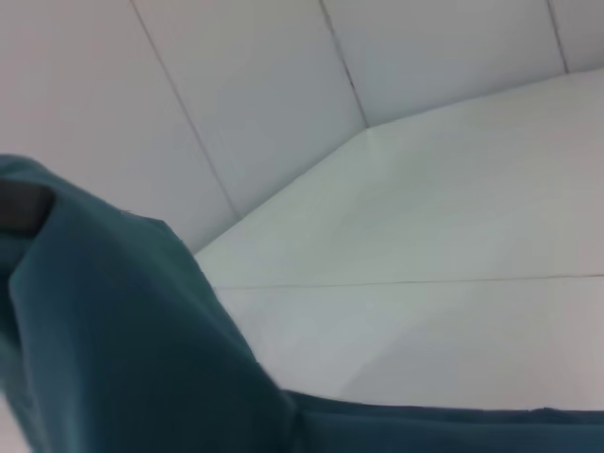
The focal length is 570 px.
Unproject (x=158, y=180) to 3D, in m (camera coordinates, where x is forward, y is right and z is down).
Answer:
(0.837, -0.219, -0.070)

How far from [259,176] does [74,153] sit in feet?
1.019

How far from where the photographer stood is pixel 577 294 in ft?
1.215

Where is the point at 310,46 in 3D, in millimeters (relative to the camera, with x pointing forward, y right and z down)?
(1082, 4, -343)

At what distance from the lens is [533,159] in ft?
2.075

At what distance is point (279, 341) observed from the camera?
479mm

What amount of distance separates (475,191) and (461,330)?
26.5 centimetres

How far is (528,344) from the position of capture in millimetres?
344

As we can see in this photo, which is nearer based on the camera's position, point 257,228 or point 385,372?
point 385,372

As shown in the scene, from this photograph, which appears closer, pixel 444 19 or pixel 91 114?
pixel 91 114

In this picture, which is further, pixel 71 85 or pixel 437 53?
pixel 437 53

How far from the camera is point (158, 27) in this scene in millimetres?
861

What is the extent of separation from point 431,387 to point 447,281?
0.129m

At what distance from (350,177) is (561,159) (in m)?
0.340

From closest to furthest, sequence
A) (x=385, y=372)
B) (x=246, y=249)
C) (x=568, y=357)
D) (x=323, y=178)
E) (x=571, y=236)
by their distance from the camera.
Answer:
(x=568, y=357), (x=385, y=372), (x=571, y=236), (x=246, y=249), (x=323, y=178)

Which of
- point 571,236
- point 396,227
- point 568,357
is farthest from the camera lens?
point 396,227

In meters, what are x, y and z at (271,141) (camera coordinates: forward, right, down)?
(0.995, -0.064, -0.153)

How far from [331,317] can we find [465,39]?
2.203 ft

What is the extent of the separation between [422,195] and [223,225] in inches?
14.32

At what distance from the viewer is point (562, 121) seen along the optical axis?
71.2cm

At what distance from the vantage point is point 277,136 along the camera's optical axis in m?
1.007

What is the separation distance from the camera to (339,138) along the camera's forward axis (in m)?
1.115

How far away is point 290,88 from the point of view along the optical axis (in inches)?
40.77
